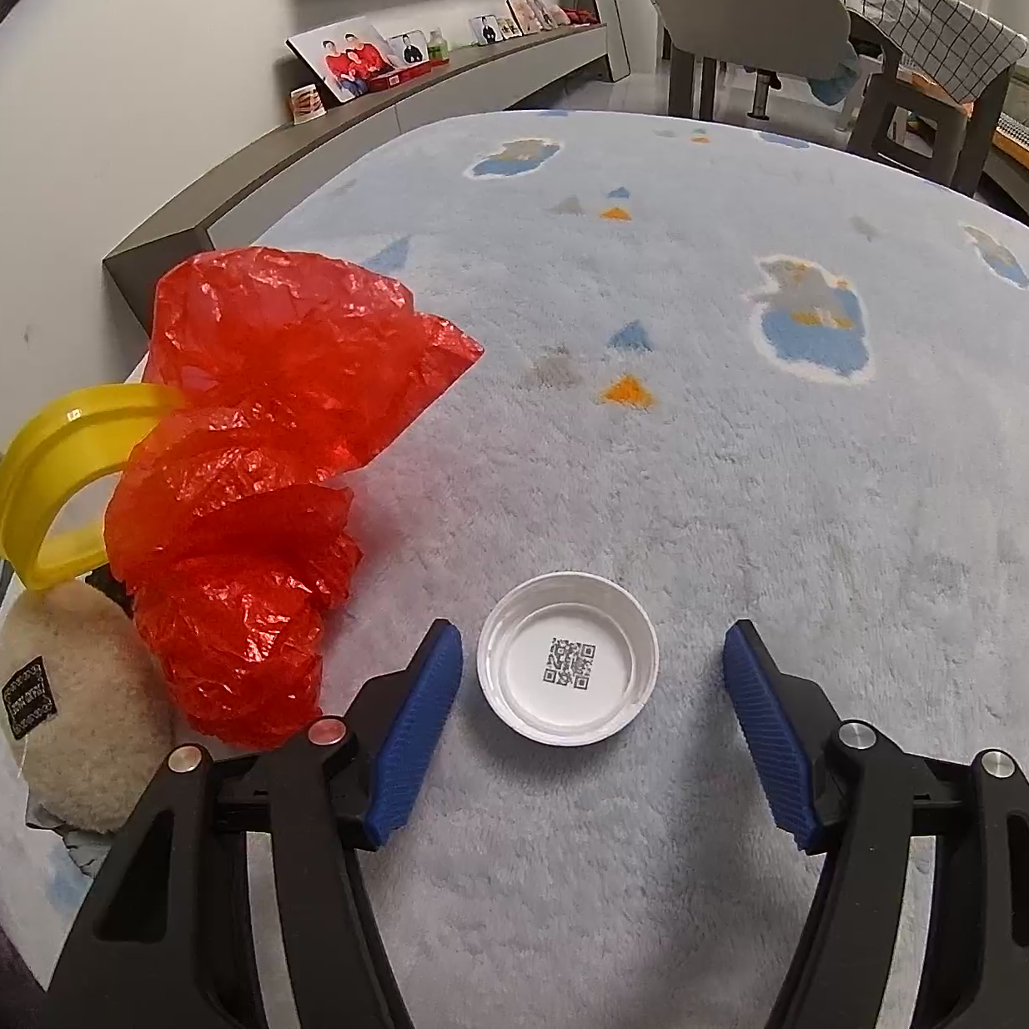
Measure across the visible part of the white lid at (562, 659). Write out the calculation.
True size: about 4.2 cm
Edge pixels: (477, 659), (658, 659)
Size in the image = 658 - 477 = 181 px
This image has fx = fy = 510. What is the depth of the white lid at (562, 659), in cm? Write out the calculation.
Distance from the camera = focal length * true size / size in the image = 510 * 4.2 / 181 = 11.8 cm
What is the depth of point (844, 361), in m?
0.176
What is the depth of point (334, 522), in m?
0.116
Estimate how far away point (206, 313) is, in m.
0.086
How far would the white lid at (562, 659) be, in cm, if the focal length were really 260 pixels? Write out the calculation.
Distance from the camera = focal length * true size / size in the image = 260 * 4.2 / 181 = 6.0 cm
